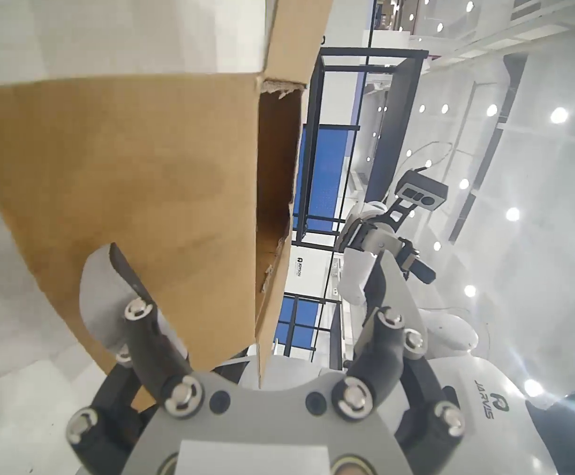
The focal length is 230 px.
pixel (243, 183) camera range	137 millimetres.
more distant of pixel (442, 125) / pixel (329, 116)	Pixel (442, 125).
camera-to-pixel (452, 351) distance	555 millimetres.
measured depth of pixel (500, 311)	4085 millimetres.
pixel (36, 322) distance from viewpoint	132 millimetres.
